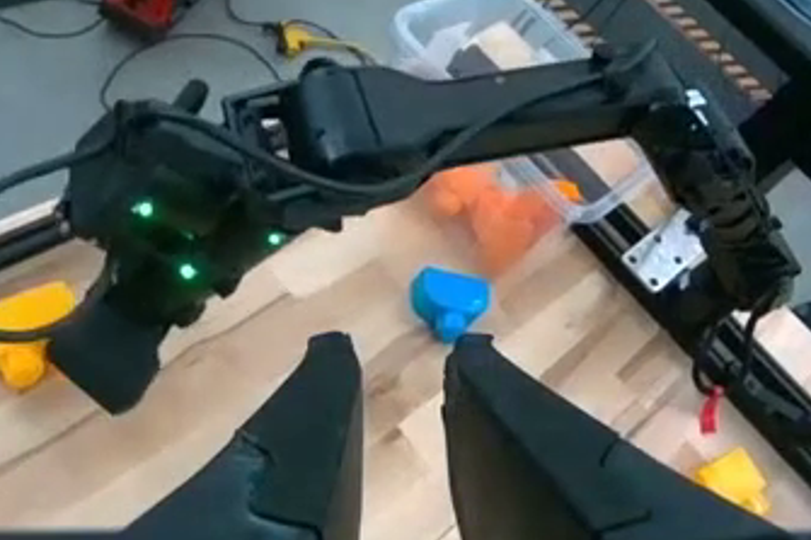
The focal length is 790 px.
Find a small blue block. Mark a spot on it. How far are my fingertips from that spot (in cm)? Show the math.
Where the fingertips would meet: pixel (406, 370), depth ≈ 11.0 cm
Small blue block: pixel (449, 296), depth ≈ 69.3 cm
Ahead = object depth - fingertip depth = 69.3 - 11.0 = 58.3 cm
Right of the fingertips ≈ 9.2 cm
Down from the fingertips ≈ 3.7 cm
Distance = √(ahead² + right² + down²) = √(58.3² + 9.2² + 3.7²) = 59.1 cm
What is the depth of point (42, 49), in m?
1.83
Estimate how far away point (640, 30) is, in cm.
278.3
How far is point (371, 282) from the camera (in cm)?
71.3
